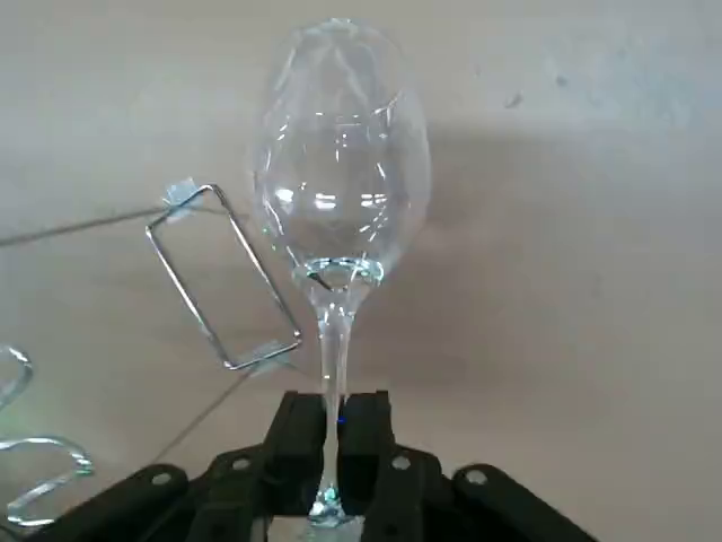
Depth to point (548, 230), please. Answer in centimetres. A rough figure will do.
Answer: Around 36 centimetres.
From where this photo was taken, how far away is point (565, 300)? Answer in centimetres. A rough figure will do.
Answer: The depth is 37 centimetres.
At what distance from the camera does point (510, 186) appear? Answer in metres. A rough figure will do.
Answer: About 0.36 metres.
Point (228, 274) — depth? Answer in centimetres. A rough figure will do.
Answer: About 49 centimetres from the camera.
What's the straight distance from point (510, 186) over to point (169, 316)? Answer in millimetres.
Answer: I get 423 millimetres.
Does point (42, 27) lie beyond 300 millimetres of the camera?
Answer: yep
